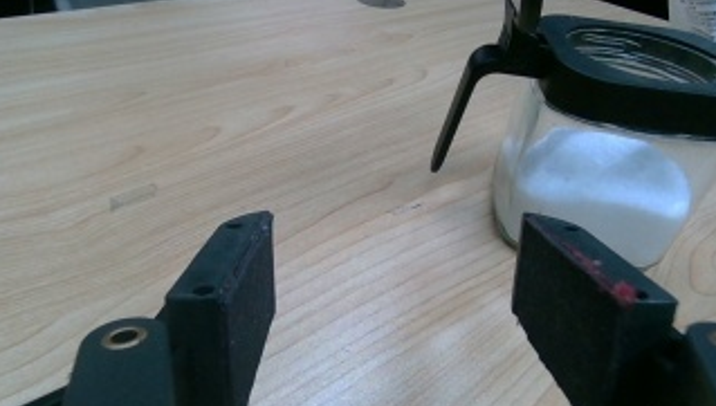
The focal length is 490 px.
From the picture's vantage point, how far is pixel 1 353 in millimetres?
151

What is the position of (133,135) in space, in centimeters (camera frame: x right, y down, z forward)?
(-12.1, -3.6, 26.0)

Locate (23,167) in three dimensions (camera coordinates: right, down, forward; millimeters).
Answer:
(-160, -17, 229)

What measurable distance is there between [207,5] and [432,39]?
0.661 ft

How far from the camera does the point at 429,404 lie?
0.152 meters

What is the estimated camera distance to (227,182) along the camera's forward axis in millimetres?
235

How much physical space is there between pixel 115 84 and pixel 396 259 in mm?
220

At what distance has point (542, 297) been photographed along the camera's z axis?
91 millimetres

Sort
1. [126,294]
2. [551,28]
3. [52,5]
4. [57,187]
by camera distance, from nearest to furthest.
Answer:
[126,294] < [551,28] < [57,187] < [52,5]

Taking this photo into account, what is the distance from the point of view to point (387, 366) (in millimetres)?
161

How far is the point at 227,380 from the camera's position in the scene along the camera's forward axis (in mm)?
71

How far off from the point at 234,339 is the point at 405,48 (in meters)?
0.362

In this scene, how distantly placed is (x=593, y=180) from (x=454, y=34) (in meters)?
0.286

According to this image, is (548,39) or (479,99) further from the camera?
(479,99)

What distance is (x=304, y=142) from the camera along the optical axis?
269 millimetres

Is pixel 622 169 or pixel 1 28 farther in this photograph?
pixel 1 28

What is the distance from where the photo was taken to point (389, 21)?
17.77 inches

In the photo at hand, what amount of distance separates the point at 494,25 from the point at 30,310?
43.9 cm

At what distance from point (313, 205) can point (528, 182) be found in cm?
9.5

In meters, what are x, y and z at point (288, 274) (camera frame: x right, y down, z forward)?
(-0.027, 0.028, 0.191)

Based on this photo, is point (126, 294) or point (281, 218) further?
point (281, 218)

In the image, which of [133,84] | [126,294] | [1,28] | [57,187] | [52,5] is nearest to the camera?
[126,294]

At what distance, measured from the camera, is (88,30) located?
0.370 metres
